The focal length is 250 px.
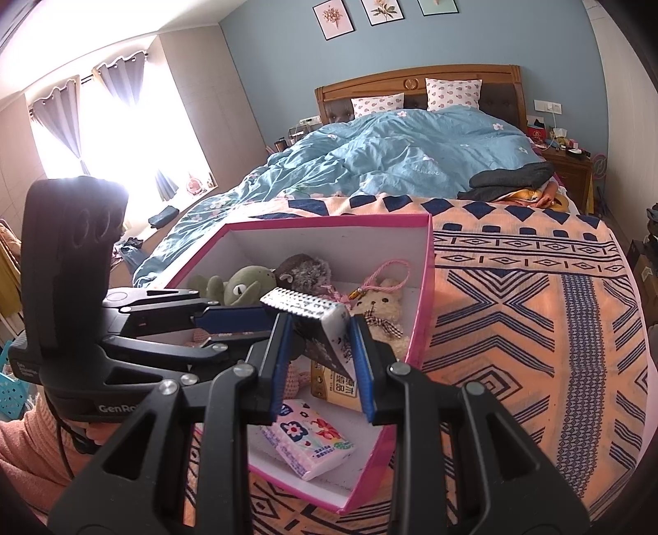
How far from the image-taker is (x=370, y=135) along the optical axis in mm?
1251

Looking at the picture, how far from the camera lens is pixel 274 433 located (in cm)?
16.0

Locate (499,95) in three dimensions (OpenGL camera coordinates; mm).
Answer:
(1255, 1129, -1137)

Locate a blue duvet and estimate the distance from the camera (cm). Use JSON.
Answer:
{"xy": [391, 157], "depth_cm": 94.6}

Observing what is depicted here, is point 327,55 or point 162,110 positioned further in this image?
point 162,110

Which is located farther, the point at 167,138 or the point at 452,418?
the point at 167,138

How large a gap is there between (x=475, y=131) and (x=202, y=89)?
244.1cm

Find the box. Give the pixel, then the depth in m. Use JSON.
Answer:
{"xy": [329, 220], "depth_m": 0.274}

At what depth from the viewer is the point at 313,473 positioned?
132mm

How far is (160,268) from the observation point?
0.918m

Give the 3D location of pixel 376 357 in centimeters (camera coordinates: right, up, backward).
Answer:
(2.1, -3.6, -8.5)

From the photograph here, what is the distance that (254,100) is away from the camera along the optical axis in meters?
2.401

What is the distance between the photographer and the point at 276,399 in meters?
0.072

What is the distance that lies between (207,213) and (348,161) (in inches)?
28.05

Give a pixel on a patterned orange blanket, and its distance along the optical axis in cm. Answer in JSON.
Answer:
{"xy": [514, 329], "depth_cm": 19.7}

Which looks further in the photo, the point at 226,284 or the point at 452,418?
the point at 226,284

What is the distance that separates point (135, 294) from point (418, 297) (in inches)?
10.80

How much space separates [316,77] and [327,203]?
2.048 meters

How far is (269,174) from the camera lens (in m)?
1.231

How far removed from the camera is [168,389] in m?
0.062
